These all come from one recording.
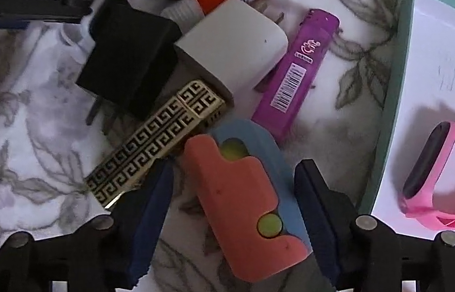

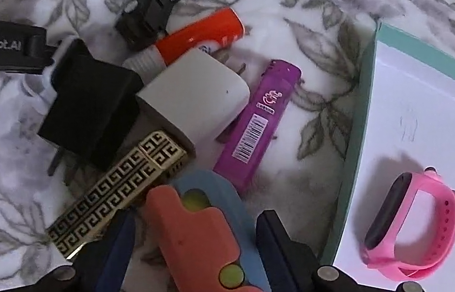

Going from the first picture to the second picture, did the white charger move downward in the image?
yes
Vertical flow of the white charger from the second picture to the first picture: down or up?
up
